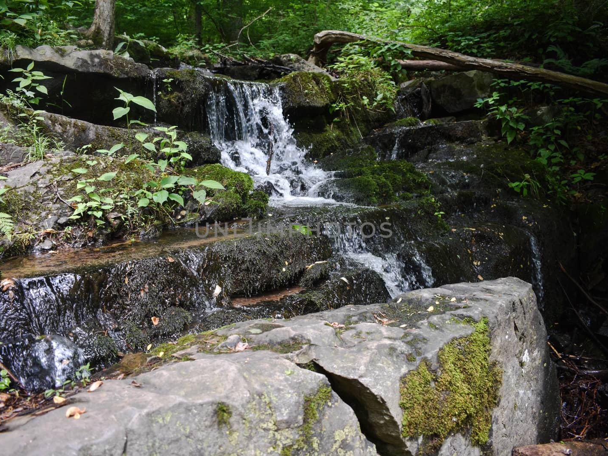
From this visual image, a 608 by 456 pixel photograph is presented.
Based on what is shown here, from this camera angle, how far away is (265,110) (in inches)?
332

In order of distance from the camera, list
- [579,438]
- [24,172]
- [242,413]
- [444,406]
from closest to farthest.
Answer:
1. [242,413]
2. [444,406]
3. [579,438]
4. [24,172]

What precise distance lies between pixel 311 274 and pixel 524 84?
7.39 m

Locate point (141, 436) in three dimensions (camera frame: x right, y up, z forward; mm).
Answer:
(-566, -728, 1430)

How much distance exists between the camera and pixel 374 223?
5085 millimetres

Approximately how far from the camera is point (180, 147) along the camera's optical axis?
4.92 meters

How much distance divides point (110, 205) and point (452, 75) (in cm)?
813

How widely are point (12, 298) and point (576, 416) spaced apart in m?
4.89

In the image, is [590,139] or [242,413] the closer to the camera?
[242,413]

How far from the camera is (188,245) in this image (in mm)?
4012

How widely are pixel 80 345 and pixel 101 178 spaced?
1983 millimetres

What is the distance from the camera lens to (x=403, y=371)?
2.08 metres

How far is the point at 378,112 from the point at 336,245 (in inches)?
234

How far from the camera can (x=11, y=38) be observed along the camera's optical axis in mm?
5686

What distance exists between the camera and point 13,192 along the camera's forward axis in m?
4.29

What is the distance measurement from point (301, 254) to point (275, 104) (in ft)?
16.6

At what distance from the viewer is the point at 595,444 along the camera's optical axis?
9.84ft

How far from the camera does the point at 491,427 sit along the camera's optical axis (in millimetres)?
2504

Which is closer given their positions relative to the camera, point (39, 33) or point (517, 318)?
point (517, 318)

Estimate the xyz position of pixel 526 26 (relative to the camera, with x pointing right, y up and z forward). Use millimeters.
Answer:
(4852, 4399, 9205)

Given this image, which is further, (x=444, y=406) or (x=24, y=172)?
(x=24, y=172)

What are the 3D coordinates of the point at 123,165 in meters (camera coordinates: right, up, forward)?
(-2.21, 0.76, 5.00)

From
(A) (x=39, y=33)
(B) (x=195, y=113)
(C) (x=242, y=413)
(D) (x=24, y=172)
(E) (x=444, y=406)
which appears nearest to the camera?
(C) (x=242, y=413)
